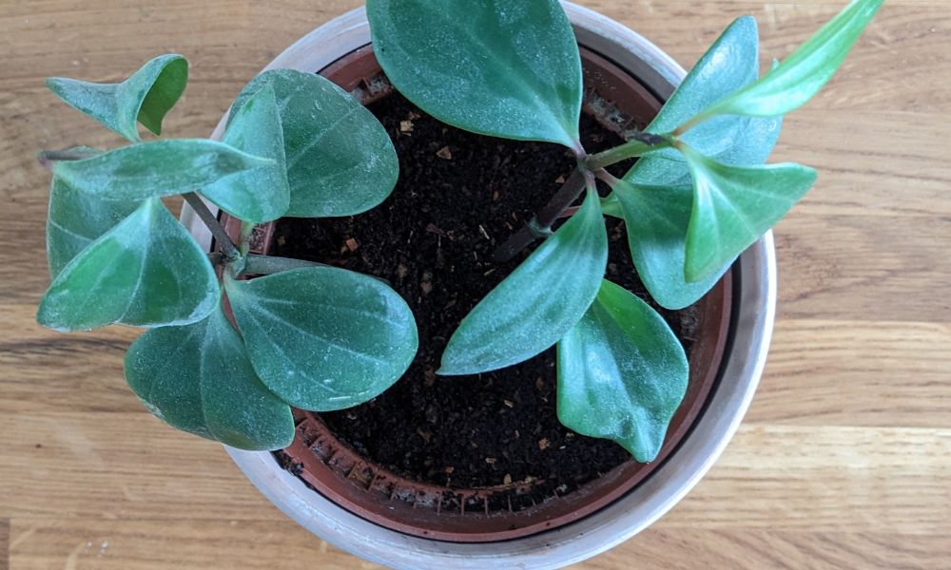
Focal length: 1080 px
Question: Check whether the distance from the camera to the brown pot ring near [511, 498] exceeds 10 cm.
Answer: Yes.

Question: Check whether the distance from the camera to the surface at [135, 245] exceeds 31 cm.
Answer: No.

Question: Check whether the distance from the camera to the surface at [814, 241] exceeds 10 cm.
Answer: Yes.

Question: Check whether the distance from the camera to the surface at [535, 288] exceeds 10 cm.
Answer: Yes.

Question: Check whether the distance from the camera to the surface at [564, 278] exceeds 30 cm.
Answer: No.

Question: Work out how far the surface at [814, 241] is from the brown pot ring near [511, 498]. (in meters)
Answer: ~0.118 m

